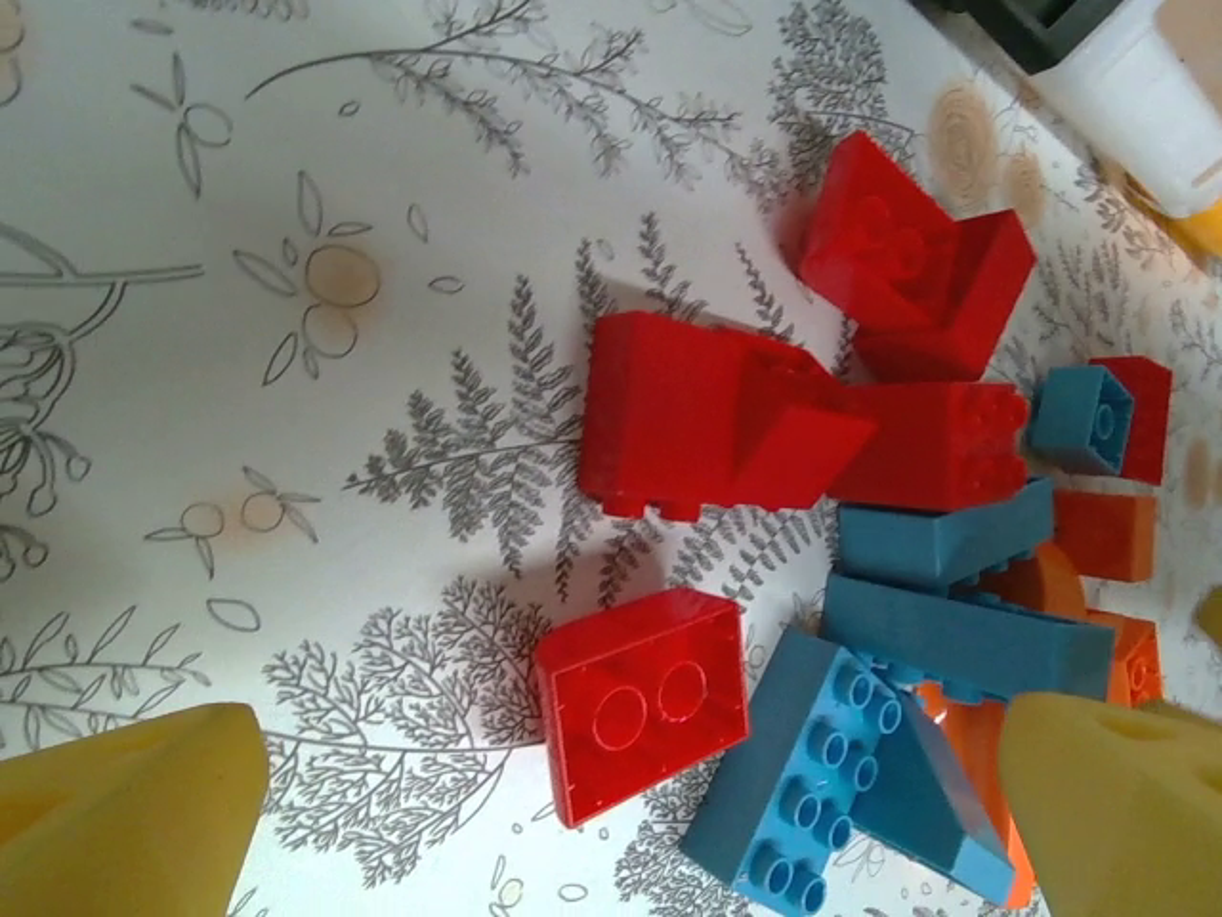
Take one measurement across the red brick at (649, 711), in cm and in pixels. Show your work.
Real size: about 3.6 cm
Edges: (615, 606), (671, 776)
Apparent size = sqrt((671 - 615)^2 + (776 - 606)^2) = 179 px
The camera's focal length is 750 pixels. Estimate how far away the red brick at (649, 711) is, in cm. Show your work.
Depth = focal length * real size / apparent size = 750 * 3.6 / 179 = 15.1 cm
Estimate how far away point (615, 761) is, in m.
0.15
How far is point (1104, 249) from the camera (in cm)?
31.0
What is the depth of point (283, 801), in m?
0.13
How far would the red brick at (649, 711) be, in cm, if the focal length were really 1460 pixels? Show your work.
Depth = focal length * real size / apparent size = 1460 * 3.6 / 179 = 29.4 cm
